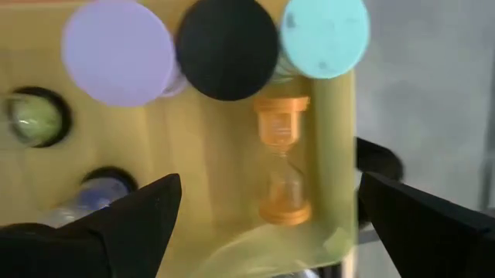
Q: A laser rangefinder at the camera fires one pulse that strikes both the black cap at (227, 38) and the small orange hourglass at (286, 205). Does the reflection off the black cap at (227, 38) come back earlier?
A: yes
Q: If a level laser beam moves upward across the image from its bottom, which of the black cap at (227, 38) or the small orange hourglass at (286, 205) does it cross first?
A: the small orange hourglass
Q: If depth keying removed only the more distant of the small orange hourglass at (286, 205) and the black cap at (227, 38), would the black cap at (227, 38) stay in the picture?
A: yes
